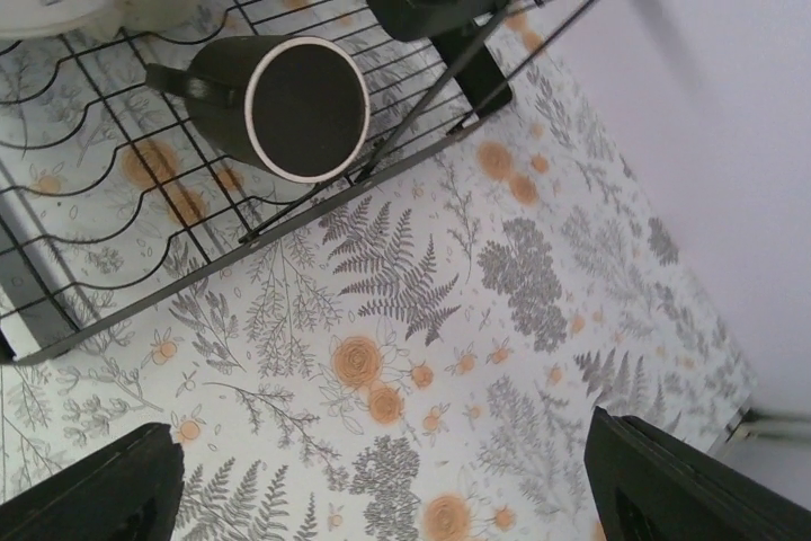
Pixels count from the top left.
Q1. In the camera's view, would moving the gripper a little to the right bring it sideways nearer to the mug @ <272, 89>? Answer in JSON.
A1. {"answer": "no"}

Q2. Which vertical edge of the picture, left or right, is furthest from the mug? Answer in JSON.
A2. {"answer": "right"}

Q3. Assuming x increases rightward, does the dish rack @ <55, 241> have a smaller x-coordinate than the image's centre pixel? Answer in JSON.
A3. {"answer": "yes"}

